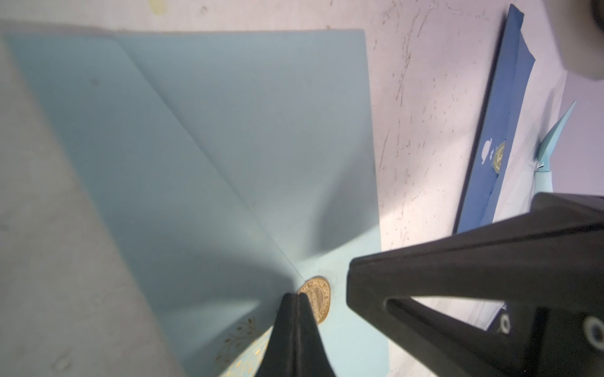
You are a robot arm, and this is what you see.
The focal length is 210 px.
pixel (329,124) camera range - 9.5 cm
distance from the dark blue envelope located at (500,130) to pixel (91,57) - 28.4 cm
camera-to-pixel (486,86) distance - 18.0 cm
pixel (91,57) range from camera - 5.1 cm
